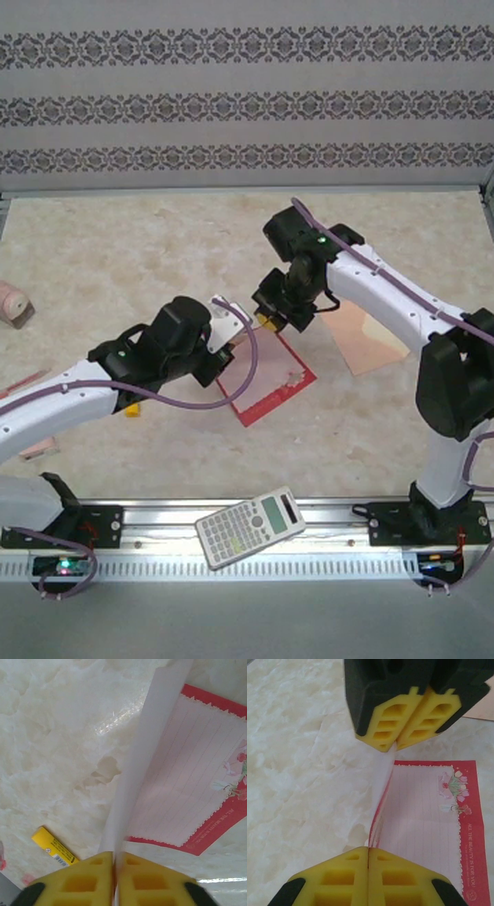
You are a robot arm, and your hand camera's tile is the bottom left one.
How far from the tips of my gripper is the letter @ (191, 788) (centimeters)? It's 13 centimetres.
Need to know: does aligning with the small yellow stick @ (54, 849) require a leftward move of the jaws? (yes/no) Yes
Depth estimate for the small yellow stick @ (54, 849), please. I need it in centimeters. About 33 centimetres.
